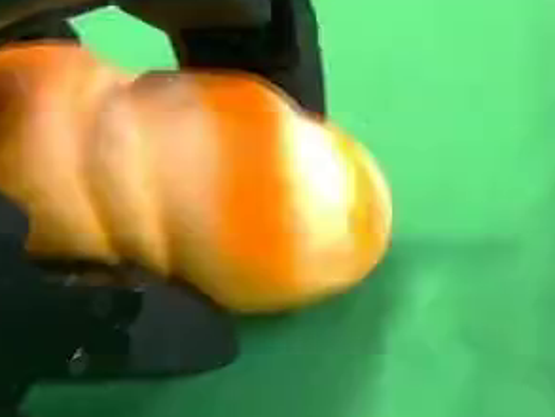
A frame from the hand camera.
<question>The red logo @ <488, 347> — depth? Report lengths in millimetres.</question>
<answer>no red logo in this image</answer>
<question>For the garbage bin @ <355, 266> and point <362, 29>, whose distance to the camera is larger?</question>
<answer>not in view</answer>
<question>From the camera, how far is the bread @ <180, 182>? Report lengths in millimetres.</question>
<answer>129</answer>
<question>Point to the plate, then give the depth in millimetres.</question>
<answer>not found</answer>
